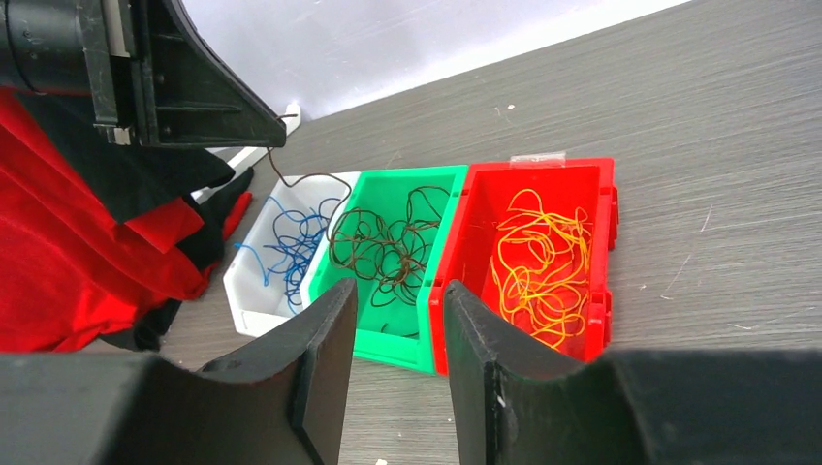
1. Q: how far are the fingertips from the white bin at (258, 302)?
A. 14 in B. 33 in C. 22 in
A
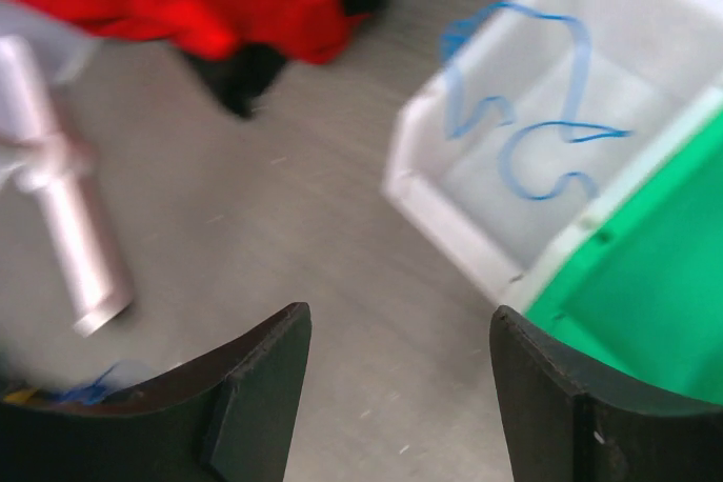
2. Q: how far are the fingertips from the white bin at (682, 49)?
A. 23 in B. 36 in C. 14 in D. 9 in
D
